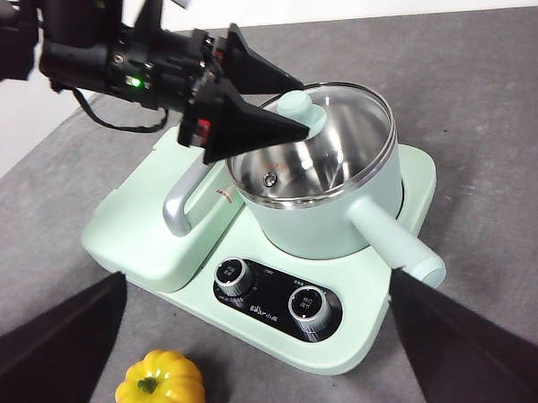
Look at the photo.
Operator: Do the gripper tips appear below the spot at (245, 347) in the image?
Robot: no
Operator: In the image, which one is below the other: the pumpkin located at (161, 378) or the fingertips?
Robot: the pumpkin located at (161, 378)
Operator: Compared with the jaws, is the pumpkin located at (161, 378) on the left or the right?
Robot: left
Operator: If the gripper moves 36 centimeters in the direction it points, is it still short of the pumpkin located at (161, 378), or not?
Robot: no
